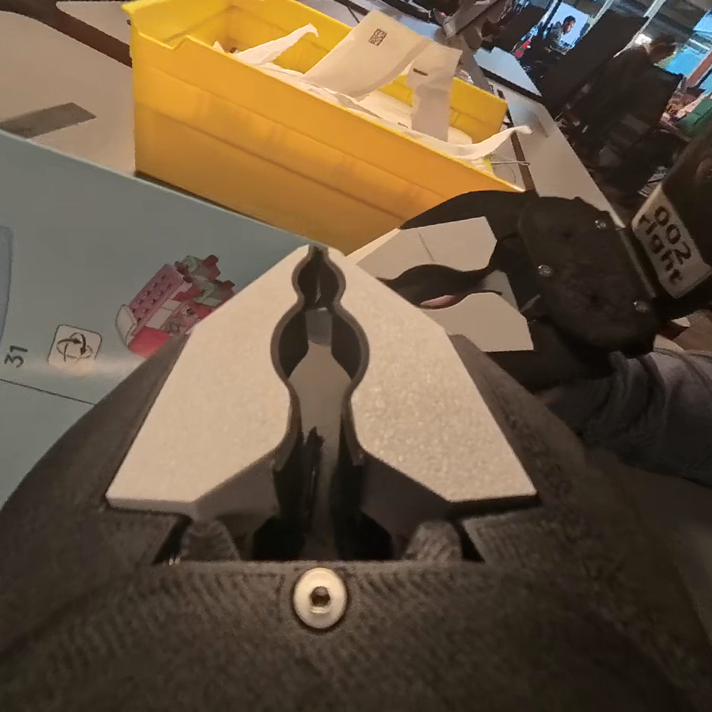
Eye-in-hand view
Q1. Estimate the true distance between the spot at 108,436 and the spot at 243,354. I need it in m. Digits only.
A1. 0.028

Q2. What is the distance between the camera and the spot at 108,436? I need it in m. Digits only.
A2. 0.073

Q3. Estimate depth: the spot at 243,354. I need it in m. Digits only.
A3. 0.090

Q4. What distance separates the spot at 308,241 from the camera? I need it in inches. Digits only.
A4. 5.8

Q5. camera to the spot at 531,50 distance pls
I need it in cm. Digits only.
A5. 396.3

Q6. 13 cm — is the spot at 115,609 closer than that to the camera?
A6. Yes.

